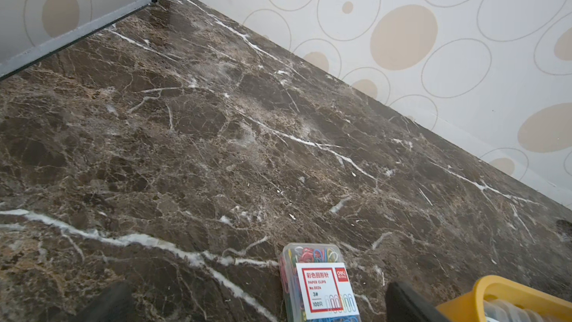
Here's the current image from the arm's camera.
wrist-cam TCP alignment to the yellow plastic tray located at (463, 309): Right 6.1 in, down 3.9 in
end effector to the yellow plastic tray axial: 2.3 in
